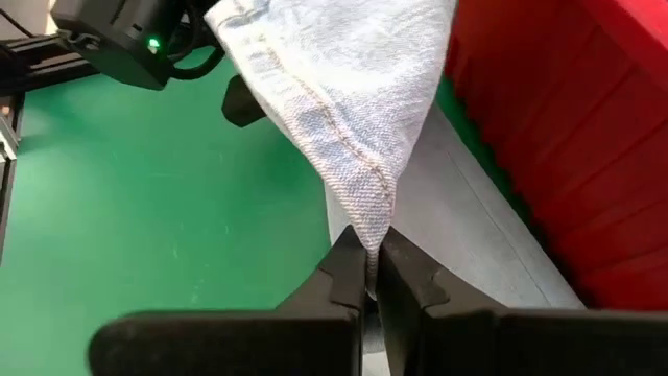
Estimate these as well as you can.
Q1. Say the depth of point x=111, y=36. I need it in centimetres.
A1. 20

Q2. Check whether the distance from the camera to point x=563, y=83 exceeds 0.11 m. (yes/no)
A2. yes

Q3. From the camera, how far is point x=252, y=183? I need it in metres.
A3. 0.36

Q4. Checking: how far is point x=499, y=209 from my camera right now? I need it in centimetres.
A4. 32

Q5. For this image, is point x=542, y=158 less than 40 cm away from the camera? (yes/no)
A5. yes

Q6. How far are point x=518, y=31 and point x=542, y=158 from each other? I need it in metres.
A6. 0.10

